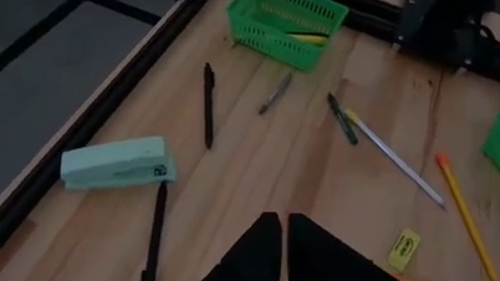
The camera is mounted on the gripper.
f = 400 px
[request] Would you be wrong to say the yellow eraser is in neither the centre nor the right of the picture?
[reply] yes
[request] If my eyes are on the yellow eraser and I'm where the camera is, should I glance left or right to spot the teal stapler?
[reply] left
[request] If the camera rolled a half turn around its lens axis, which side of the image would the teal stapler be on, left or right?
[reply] right
